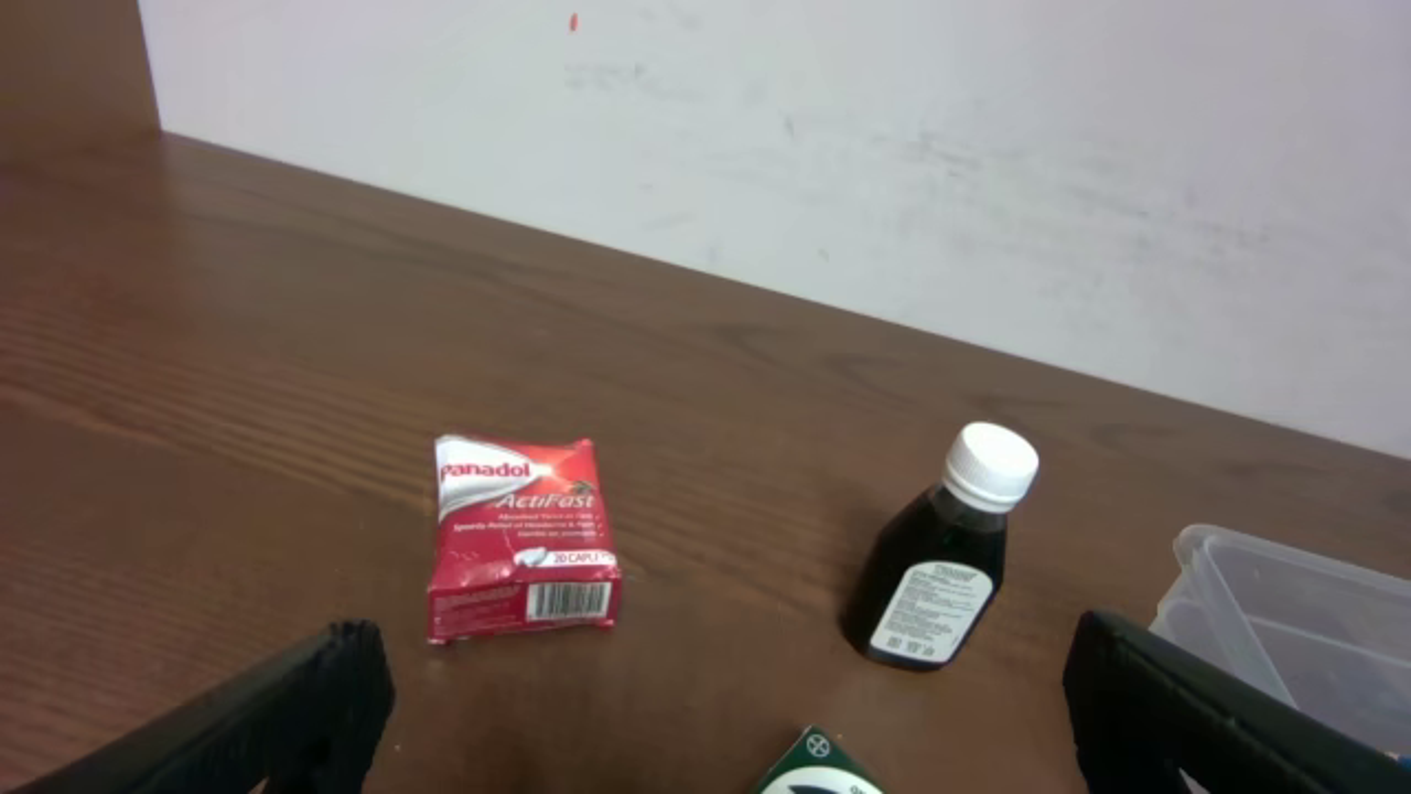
Where should a robot be, left or right of the white cap at (993, 462), to push it away from the side edge of the picture it's nearest?
=> Right.
If the camera rolled a full turn around its lens axis, which side of the image would the bottle at (933, 574) be on, right or left?
=> Right.
Which of the red box at (525, 576) or the white cap at (993, 462) could be photographed in full against the smaller backdrop?
=> The white cap.
If each were laid down on its own shelf, which would need the longer shelf, the white cap at (993, 462) or the red box at (525, 576)?
=> The red box.
